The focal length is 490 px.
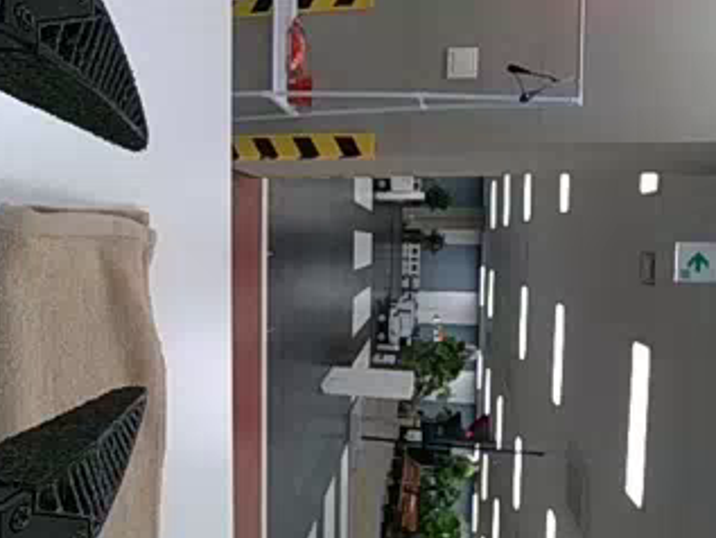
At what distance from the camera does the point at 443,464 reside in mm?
11003

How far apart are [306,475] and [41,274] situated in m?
4.464

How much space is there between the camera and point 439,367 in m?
8.115

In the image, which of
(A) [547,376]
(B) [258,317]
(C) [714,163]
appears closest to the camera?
(C) [714,163]

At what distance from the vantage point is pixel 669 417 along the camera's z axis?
3377mm

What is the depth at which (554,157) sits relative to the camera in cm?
220.9

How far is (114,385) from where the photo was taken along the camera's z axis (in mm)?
372

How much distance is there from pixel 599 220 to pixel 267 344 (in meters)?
3.501

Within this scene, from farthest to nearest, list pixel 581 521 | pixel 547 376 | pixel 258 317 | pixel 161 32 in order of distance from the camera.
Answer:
pixel 547 376 → pixel 581 521 → pixel 258 317 → pixel 161 32

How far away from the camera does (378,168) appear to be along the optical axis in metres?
2.476

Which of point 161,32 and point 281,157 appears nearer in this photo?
point 161,32

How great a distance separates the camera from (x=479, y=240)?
9.191m

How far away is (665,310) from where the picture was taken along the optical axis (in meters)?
3.496

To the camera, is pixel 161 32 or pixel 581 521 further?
pixel 581 521

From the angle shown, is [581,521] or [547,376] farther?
[547,376]

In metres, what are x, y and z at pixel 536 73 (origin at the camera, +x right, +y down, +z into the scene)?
(0.679, -0.746, 1.880)

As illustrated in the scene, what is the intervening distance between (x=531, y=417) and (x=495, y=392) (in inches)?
31.27

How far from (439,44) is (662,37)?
842 millimetres

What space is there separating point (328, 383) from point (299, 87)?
3.524 m

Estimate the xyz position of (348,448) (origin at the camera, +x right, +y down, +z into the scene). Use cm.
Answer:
(-12.0, 233.0, 634.1)

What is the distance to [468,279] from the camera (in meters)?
9.257

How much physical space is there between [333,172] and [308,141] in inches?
19.18

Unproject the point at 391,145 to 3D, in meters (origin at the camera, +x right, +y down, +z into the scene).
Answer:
(0.143, -0.524, 2.090)
